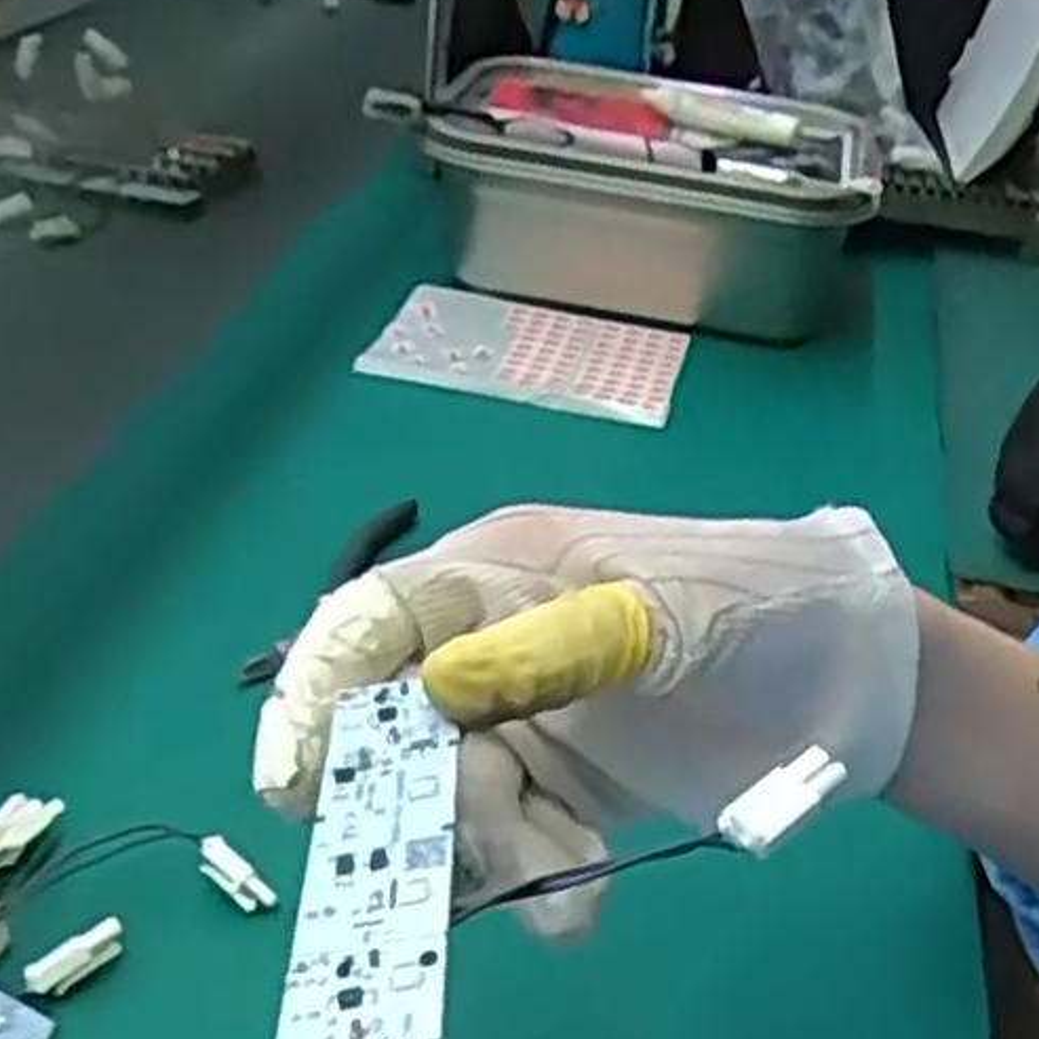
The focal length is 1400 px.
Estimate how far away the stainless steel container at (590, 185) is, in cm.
78.3
